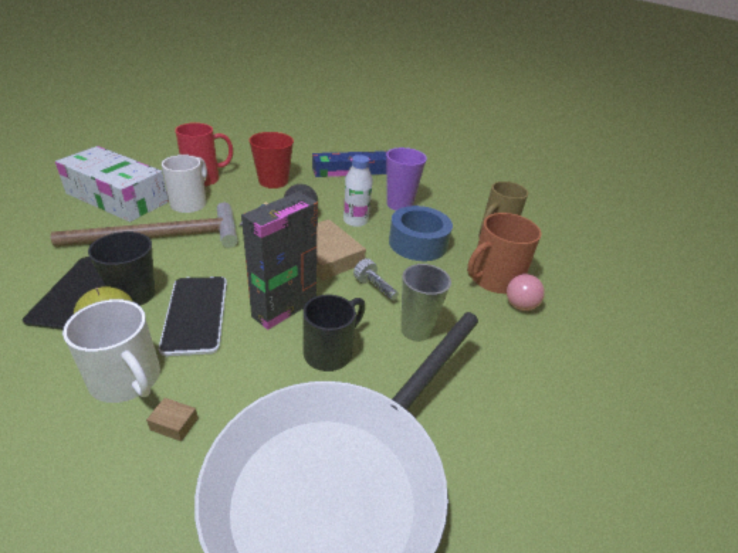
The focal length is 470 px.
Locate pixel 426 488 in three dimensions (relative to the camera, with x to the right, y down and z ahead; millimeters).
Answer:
(59, 218, 479)

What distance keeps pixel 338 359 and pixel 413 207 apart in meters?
0.380

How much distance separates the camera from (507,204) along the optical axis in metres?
0.830

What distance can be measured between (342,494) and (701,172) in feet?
4.266

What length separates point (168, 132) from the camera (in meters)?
1.166

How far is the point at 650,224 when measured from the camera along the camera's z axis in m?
1.010

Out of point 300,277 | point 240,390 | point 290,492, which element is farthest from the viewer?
point 300,277

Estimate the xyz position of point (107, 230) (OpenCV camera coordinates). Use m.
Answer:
(-0.431, -0.075, 0.783)

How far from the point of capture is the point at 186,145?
36.12 inches

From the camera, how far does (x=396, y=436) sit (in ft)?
1.734

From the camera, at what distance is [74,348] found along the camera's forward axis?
0.502 metres

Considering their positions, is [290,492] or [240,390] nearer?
[290,492]

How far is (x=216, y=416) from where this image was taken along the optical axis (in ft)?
1.811

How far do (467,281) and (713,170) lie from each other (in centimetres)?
94.6

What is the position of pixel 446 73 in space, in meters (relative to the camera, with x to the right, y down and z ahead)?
(0.293, -0.769, 1.809)

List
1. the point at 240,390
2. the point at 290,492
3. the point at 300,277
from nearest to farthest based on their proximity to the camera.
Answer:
the point at 290,492, the point at 240,390, the point at 300,277

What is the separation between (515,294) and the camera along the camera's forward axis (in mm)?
722

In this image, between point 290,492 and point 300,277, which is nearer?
point 290,492

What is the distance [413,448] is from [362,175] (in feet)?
1.650

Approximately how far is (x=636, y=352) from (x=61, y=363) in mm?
789

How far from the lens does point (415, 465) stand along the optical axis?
50.4 cm

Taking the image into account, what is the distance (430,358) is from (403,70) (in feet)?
4.900
